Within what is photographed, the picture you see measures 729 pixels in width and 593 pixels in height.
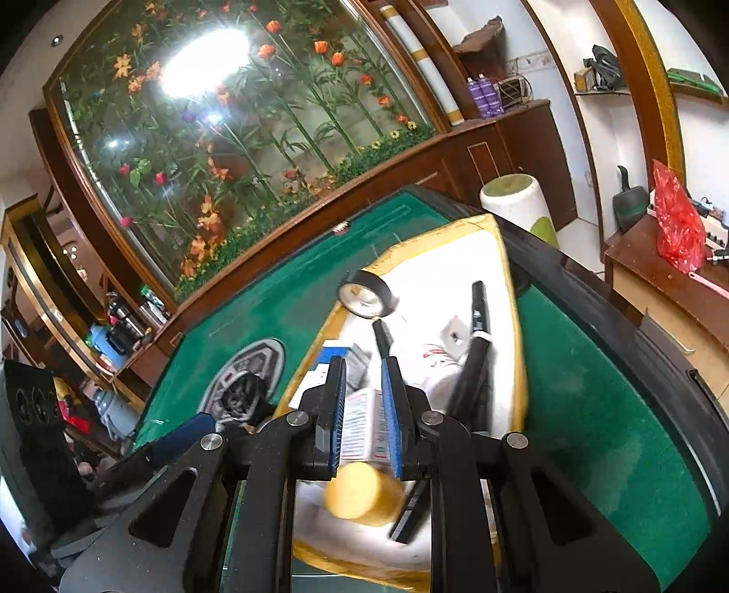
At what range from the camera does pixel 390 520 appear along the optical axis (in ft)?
0.46

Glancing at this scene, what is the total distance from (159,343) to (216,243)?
0.76 m

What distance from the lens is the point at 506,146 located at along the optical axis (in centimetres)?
106.7

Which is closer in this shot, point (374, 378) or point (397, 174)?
point (374, 378)

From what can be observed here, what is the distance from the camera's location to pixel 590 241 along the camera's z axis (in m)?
1.12

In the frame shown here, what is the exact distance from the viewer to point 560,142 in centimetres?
104.9

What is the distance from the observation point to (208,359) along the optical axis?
53.3 centimetres

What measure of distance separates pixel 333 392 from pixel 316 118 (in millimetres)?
1436

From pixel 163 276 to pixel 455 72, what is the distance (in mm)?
2026

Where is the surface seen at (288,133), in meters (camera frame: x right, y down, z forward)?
(-0.362, -0.818, 1.190)

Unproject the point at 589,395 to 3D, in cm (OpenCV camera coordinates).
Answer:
(15.2, 6.4, 13.3)

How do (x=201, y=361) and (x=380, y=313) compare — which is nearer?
(x=380, y=313)

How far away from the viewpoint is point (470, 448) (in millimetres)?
64

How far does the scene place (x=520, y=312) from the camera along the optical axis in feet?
0.73

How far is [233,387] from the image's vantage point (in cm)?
33.9

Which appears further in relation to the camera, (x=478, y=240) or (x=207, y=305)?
(x=207, y=305)

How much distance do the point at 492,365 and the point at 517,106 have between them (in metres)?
1.49
